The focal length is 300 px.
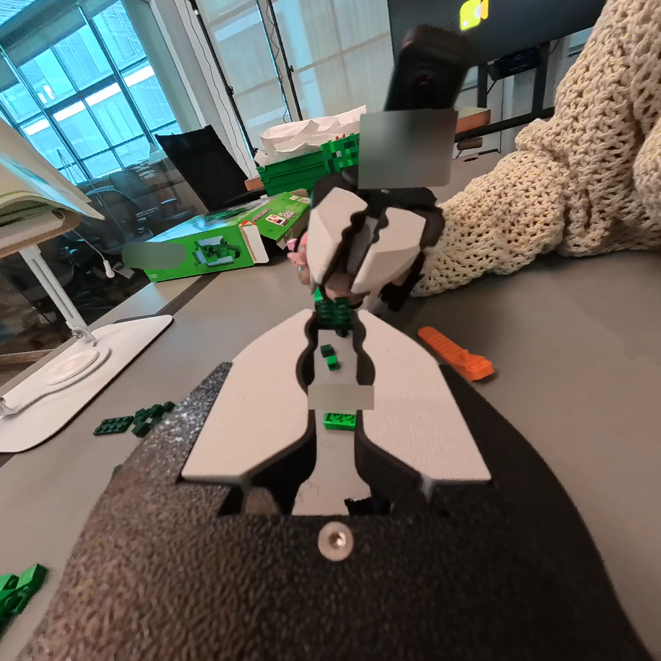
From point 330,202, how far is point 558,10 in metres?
3.11

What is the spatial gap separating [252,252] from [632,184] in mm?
467

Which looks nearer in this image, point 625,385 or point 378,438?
point 378,438

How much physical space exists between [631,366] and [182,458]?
24.7 cm

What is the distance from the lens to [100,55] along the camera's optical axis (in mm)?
3877

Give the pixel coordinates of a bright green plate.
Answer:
[339,420]

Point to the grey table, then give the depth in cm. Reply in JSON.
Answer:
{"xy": [553, 364], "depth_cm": 19.7}

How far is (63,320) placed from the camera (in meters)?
2.58

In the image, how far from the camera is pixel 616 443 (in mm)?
148

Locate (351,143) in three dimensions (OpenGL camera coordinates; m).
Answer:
(0.034, 0.305, -0.488)

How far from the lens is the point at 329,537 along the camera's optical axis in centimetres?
5.1

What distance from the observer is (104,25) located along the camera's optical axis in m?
3.66

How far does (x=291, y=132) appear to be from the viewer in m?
0.68

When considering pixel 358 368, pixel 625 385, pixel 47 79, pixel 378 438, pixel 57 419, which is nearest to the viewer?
pixel 378 438

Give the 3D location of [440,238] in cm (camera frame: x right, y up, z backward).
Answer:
(10.8, 8.9, -28.9)

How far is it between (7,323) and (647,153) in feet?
13.81

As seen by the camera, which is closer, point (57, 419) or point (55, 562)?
point (55, 562)

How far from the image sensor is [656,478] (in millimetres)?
132

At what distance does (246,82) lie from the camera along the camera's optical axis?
3.79m
